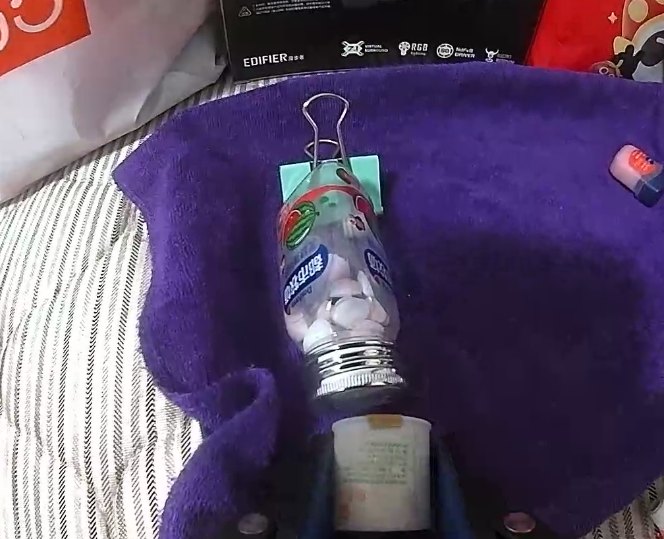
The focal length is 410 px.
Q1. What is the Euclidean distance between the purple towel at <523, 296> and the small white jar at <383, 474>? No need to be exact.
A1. Roughly 10 cm.

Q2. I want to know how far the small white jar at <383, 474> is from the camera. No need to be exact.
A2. Depth: 9 cm.

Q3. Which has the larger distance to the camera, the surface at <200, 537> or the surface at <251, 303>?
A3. I think the surface at <251, 303>.

